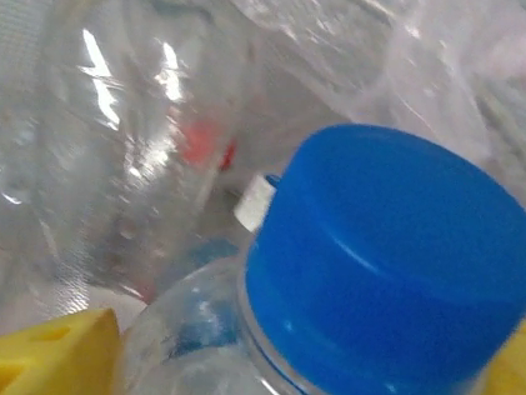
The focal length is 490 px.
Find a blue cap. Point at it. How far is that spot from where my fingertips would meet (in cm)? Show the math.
Where the fingertips would meet: at (280, 330), depth ≈ 9.3 cm
Blue cap: at (396, 264), depth ≈ 5.5 cm
Ahead = object depth − fingertip depth = 5.5 − 9.3 = -3.8 cm
Right of the fingertips ≈ 1.3 cm
Down from the fingertips ≈ -2.2 cm
Distance = √(ahead² + right² + down²) = √((-3.8)² + 1.3² + (-2.2)²) = 4.6 cm
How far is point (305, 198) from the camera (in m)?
0.06
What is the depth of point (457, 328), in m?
0.06
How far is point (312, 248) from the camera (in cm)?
5.9
